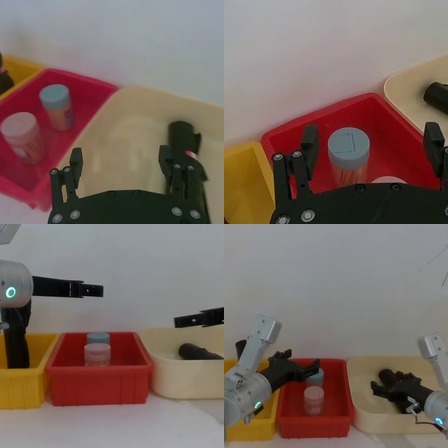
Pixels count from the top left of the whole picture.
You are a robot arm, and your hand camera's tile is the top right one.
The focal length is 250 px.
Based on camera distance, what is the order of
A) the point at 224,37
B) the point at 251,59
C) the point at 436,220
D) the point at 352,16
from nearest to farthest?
the point at 436,220 < the point at 224,37 < the point at 251,59 < the point at 352,16

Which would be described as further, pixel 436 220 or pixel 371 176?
pixel 371 176

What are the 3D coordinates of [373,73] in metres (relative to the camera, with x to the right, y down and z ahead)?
(0.060, -0.061, 0.386)

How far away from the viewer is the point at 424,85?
45.7 cm

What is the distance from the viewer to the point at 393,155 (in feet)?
1.222

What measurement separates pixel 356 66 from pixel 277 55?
118mm

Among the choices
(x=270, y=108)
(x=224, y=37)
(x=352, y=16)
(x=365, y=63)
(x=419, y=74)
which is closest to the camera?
(x=224, y=37)

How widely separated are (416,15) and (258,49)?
232 mm

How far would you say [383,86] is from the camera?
1.364 ft

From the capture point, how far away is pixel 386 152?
381mm

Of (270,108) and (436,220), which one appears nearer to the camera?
(436,220)

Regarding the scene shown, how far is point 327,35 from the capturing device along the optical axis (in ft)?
1.021

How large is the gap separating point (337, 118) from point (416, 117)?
160mm

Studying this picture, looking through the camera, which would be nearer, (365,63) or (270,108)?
(270,108)

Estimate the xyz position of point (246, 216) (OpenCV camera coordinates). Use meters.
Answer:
(-0.112, 0.132, 0.327)

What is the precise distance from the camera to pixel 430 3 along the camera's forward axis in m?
0.357

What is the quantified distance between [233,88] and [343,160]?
150mm

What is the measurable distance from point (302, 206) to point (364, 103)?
28.8 cm

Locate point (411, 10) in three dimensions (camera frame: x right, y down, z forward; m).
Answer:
(0.110, -0.149, 0.349)

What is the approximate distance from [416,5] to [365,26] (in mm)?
89

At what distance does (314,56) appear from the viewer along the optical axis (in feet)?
1.054

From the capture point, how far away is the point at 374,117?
1.293 feet

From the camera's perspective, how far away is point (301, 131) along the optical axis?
355mm
